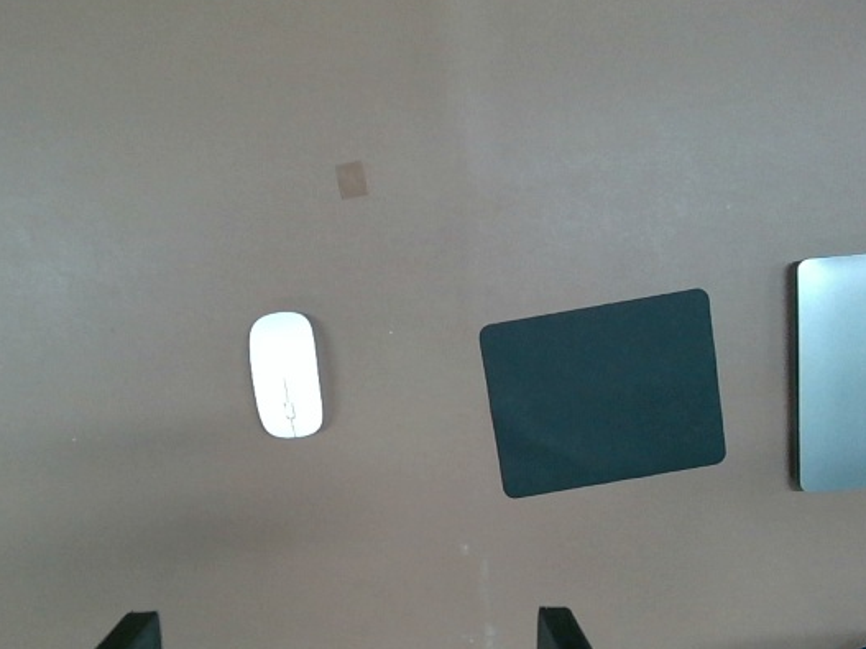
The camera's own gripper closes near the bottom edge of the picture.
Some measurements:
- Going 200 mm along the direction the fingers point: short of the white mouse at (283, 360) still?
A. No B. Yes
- B. Yes
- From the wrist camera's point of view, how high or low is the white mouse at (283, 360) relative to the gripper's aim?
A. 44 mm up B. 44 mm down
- A. 44 mm up
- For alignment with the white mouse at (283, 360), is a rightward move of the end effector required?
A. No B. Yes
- A. No
